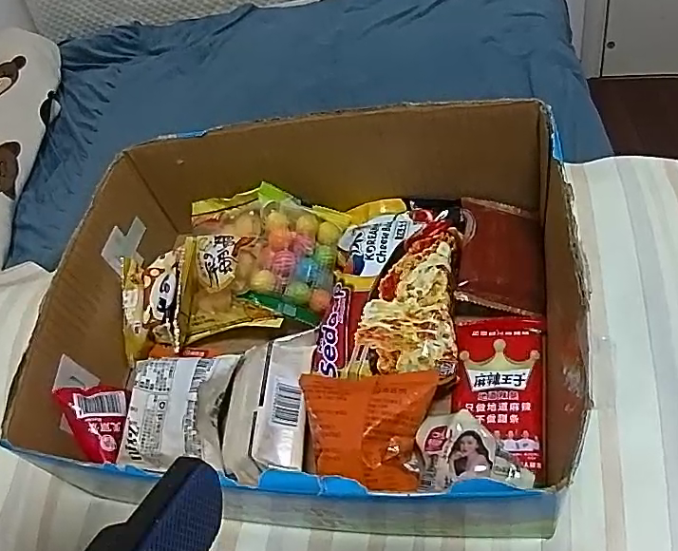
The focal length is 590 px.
Query: Report the depth value at the red packet seen at (93,420). No need to be exact.
Result: Approximately 16 inches.
Query: Looking at this photo, would you say the orange packet seen at (364,429) is nearer to the camera than the open cardboard box seen at (65,306)? (Y/N)
Result: Y.
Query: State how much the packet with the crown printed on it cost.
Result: The photo doesn't show what that packet cost, so I can't tell.
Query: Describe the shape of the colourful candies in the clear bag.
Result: The candies are round, like little balls.
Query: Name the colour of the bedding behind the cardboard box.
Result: The bedding behind the box is blue.
Query: Of the candy-ball bag seen at (292,254) and the spot at pixel (336,6), which one is farther from the camera?
Result: The spot at pixel (336,6).
